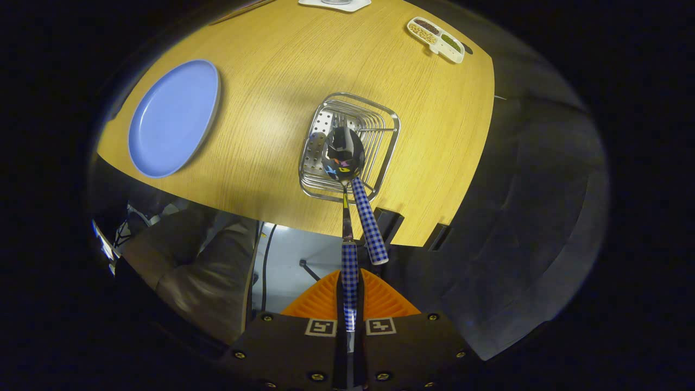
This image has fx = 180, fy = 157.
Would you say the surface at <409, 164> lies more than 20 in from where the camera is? No.
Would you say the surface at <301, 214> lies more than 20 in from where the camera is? No.
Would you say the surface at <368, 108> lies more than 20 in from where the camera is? No.
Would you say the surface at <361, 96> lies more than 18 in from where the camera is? No.
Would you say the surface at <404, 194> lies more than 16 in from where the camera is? No.
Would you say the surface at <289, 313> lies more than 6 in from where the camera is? No.
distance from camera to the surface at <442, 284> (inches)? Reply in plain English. 20.8 in.
